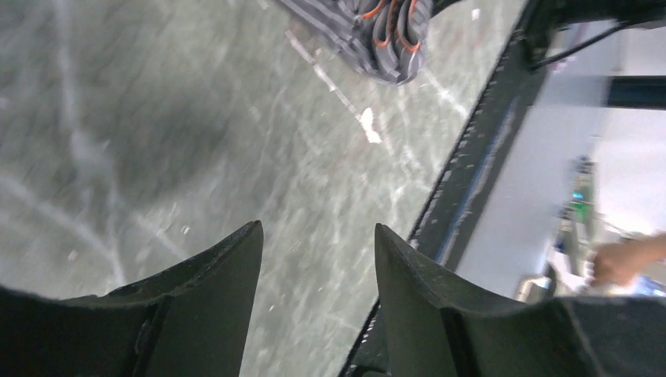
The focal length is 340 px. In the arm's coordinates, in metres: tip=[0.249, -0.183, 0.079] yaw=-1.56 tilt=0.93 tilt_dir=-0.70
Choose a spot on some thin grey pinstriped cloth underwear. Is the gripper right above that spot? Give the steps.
Thin grey pinstriped cloth underwear: pixel (373, 31)
Spot straight below the gripper: (243, 197)
Gap right in the picture ~ 0.077 m
Gap up in the picture ~ 0.099 m
Picture right, in the arm's axes = (cos(yaw), sin(yaw)) = (cos(-1.56), sin(-1.56)) = (0.011, -1.000)
Picture up, in the arm's axes = (-sin(yaw), cos(yaw)) = (1.000, 0.011)
Move = gap right * picture right + gap up * picture up = 0.077 * (0.011, -1.000) + 0.099 * (1.000, 0.011) = (0.100, -0.076) m
Goal = tip + move = (0.249, -0.183) + (0.100, -0.076) = (0.349, -0.259) m
Length of the move = sqrt(0.100**2 + (-0.076)**2) = 0.126 m
Lined up (within 0.02 m)? 0.126 >= 0.02, so no
